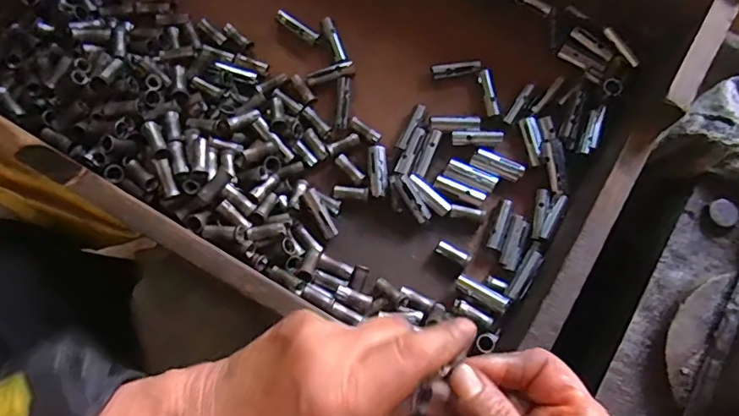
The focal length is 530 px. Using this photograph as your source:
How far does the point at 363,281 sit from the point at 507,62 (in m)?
0.205

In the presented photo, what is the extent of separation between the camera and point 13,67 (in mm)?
371

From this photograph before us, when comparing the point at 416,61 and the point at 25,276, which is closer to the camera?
the point at 25,276

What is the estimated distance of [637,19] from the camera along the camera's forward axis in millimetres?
396

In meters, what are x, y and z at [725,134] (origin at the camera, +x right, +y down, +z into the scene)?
(0.238, -0.049, 0.353)

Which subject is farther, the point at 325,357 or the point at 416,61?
the point at 416,61

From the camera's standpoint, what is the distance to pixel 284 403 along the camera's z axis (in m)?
0.217

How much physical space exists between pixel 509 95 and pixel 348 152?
133 mm

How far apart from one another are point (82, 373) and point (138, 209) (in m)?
0.127

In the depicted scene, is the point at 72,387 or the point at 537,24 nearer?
the point at 72,387

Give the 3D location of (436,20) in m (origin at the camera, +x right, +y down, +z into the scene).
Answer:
(0.054, -0.149, 0.420)

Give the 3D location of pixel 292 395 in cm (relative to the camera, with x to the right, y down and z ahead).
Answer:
(-3.1, 7.7, 21.6)

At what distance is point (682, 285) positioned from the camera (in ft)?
1.123

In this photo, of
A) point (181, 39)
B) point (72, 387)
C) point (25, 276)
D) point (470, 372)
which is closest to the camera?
point (72, 387)

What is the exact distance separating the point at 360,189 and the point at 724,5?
26.4 centimetres

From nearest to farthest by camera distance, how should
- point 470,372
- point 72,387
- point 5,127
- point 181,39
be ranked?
point 72,387, point 470,372, point 5,127, point 181,39

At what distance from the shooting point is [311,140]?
0.381 metres

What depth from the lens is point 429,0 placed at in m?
0.420

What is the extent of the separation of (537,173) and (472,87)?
82 mm

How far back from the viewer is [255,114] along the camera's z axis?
0.369 meters

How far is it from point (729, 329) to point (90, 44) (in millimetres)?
456

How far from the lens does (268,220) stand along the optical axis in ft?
1.160

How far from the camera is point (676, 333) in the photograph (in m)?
0.325
